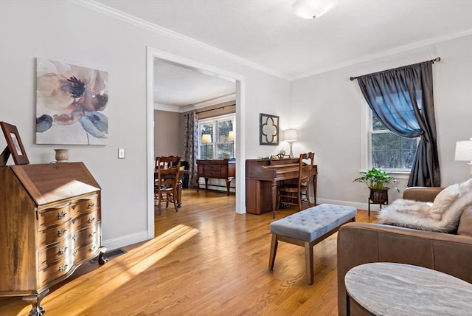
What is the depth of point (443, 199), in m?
1.575
